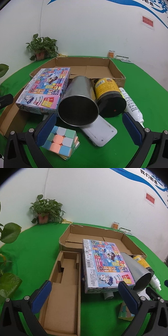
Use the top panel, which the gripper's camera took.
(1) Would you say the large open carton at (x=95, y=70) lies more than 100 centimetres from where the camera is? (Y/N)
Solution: N
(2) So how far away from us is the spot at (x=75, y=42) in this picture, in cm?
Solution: around 106.5 centimetres
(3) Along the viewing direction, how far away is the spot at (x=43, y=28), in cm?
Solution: around 95.3 centimetres
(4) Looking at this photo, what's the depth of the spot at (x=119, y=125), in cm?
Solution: around 22.4 centimetres
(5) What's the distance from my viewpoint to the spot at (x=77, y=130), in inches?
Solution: around 8.5 inches
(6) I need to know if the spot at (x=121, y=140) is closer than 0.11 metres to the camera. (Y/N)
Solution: N
